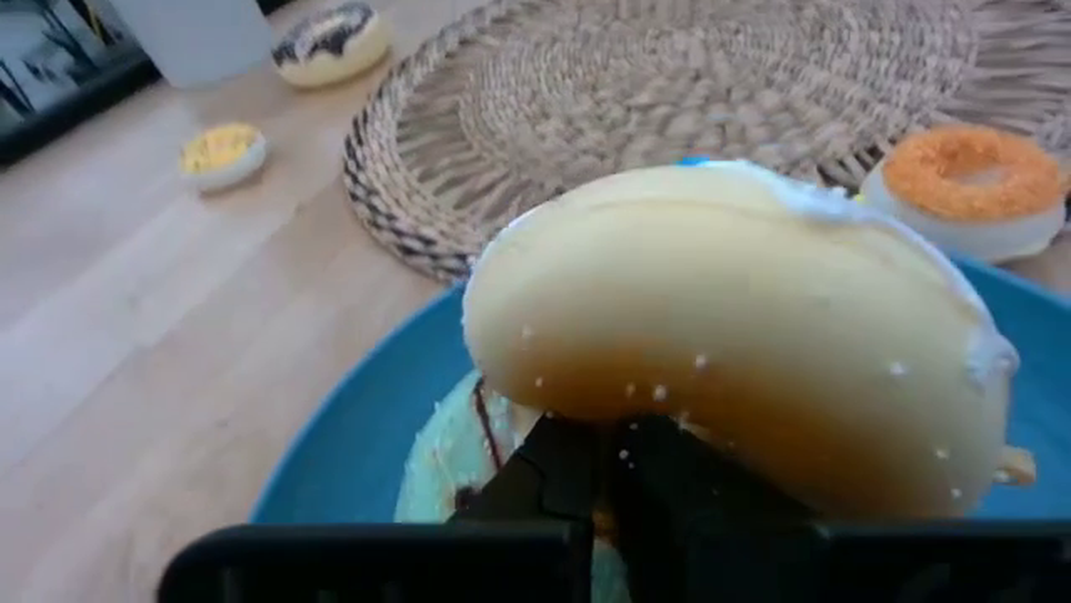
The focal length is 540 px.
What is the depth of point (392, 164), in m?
0.253
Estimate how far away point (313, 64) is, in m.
0.345
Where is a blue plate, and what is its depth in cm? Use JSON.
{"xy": [337, 479], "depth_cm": 14.4}
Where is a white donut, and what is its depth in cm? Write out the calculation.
Pixel: (337, 42)
Edge pixels: (277, 65), (387, 26)
Size in pixels = sqrt((387 - 277)^2 + (65 - 26)^2) = 117 px
Physical size ≈ 7.6 cm
Depth = focal length * physical size / size in pixels = 540 * 7.6 / 117 = 35.1 cm
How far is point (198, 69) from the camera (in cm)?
40.0
